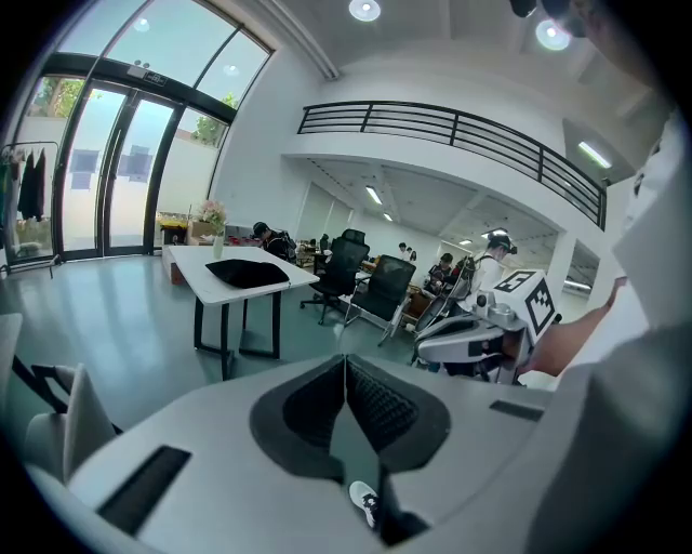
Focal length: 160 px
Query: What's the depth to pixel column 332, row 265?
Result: approx. 2235 millimetres
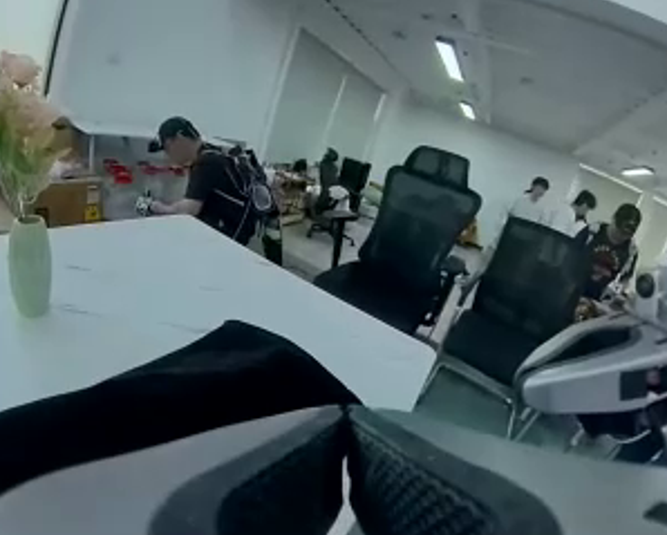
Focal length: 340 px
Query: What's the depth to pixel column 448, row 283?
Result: approx. 1613 millimetres
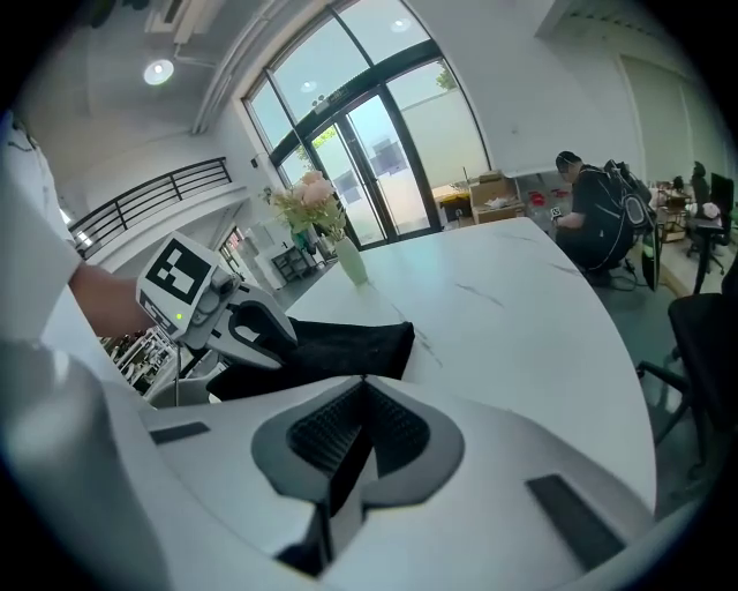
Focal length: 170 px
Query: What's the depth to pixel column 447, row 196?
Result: approx. 2045 millimetres
